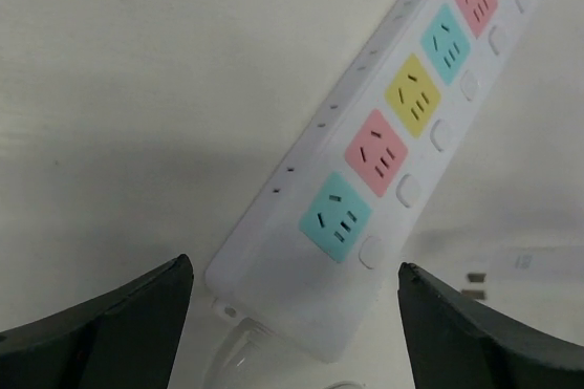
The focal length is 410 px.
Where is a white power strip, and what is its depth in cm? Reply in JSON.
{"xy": [301, 268], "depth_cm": 19.3}
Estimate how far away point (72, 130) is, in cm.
16.2
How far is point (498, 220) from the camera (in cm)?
33.4
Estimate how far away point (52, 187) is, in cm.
16.0
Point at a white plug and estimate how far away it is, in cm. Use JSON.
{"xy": [574, 293], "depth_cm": 16.3}
